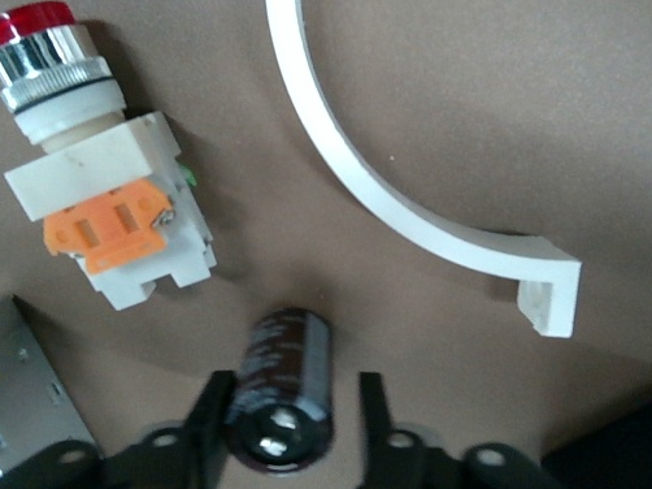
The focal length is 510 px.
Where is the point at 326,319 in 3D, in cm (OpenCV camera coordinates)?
(0.0, 2.5, 17.2)

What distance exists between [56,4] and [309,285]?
0.10 metres

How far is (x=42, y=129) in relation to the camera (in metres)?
0.12

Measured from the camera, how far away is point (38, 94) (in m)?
0.12

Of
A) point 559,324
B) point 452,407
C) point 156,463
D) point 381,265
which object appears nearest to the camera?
point 156,463

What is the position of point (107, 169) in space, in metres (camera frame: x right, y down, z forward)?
(-0.055, -0.019, 0.125)

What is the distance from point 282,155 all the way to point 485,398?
0.11 metres

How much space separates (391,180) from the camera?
0.504 ft

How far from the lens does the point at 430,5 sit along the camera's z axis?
0.445 ft

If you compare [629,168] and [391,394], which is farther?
[391,394]

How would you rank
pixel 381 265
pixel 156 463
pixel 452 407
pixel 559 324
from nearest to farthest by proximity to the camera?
pixel 156 463 → pixel 559 324 → pixel 381 265 → pixel 452 407

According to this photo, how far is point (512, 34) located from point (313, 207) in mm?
76

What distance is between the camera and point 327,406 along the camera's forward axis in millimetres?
138

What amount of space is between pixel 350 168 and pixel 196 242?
0.158 ft

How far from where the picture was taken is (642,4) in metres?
0.14

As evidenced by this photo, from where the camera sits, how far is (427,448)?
0.403 ft

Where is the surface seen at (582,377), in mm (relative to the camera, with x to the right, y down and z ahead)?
(91, 47, 180)

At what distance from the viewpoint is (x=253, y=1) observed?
0.445 ft

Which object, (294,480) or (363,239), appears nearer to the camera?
(363,239)

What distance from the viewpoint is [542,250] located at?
146mm

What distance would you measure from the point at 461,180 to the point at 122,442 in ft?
0.51

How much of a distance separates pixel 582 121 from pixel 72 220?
0.480 ft
